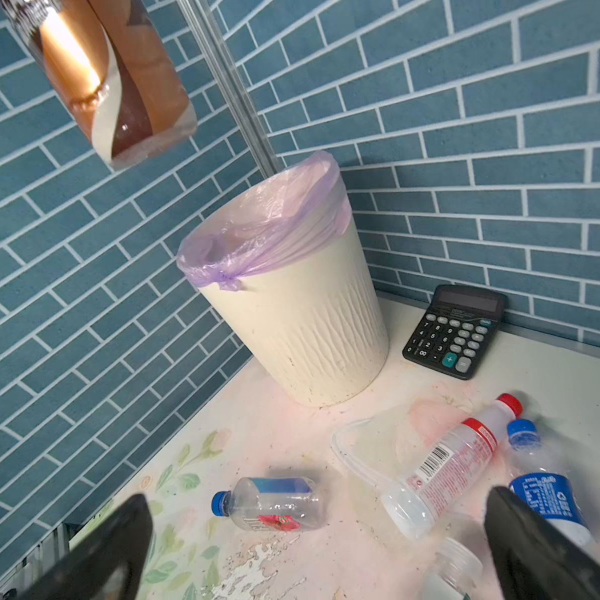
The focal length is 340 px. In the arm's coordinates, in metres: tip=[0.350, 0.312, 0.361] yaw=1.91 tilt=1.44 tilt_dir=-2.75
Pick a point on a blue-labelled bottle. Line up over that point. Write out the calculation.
Blue-labelled bottle: pixel (541, 484)
Going straight down, the gripper lands: below the image
Error right in the image ≈ 0.122 m
Error up in the image ≈ 0.129 m
Image right, in the arm's axes = (cos(yaw), sin(yaw)) = (cos(1.91), sin(1.91)) = (-0.333, 0.943)
Image up, in the arm's axes = (-sin(yaw), cos(yaw)) = (-0.943, -0.333)
Move = error right × image right + error up × image up = 0.122 × (-0.333, 0.943) + 0.129 × (-0.943, -0.333) = (-0.162, 0.072) m
Goal = tip + move = (0.350, 0.312) + (-0.162, 0.072) = (0.188, 0.384) m
Distance to move = √((-0.162)² + 0.072²) = 0.177 m
Lined up already (within 0.02 m)? 0.177 ≥ 0.02, so no
